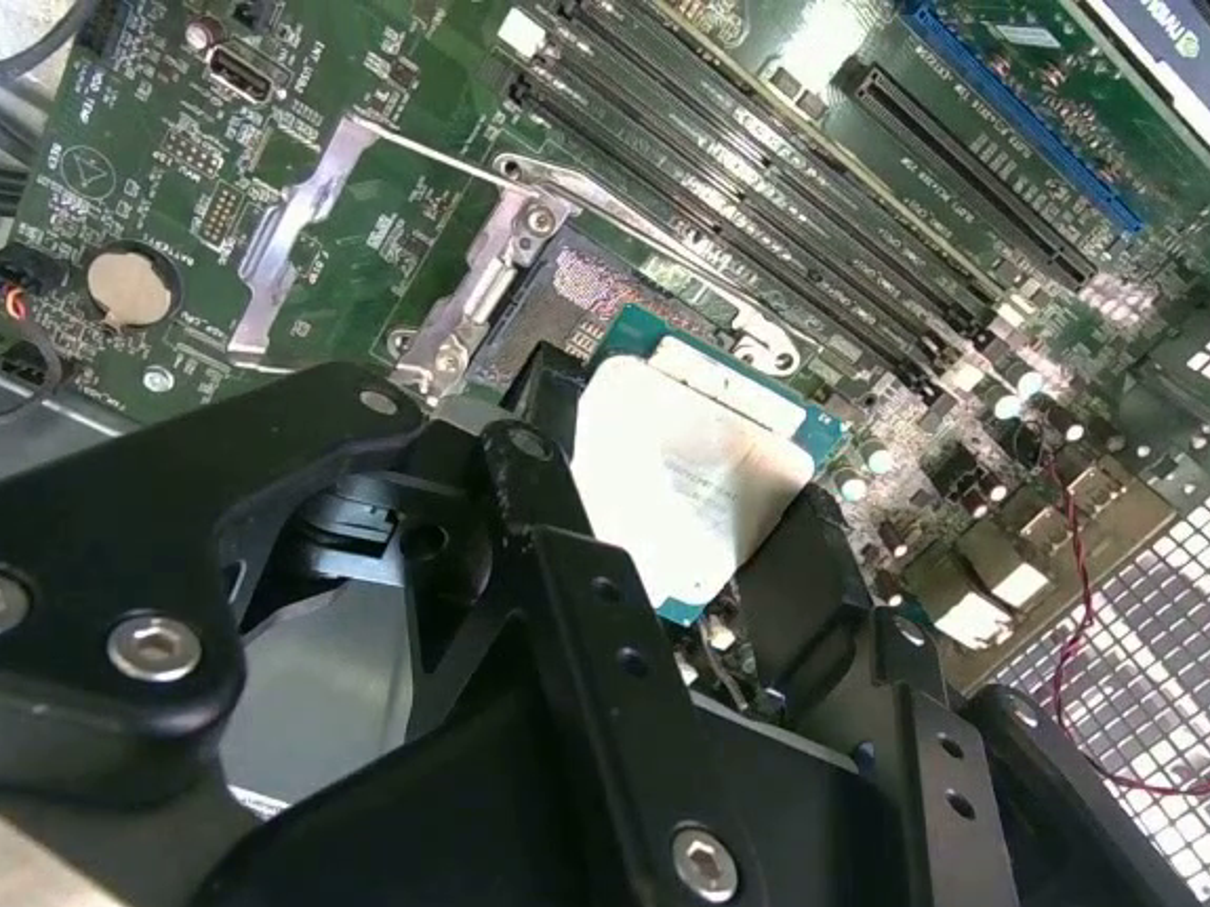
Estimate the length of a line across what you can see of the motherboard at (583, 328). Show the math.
Real size: about 32.8 cm
Edges: (45, 328), (1177, 328)
Apparent size = 1177 - 45 = 1132 px
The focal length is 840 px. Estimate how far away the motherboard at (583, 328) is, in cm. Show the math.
Depth = focal length * real size / apparent size = 840 * 32.8 / 1132 = 24.3 cm
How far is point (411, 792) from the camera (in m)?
0.07
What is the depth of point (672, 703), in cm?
7.9
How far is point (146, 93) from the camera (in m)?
0.20
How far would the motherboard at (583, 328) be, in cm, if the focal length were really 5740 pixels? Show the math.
Depth = focal length * real size / apparent size = 5740 * 32.8 / 1132 = 166.3 cm
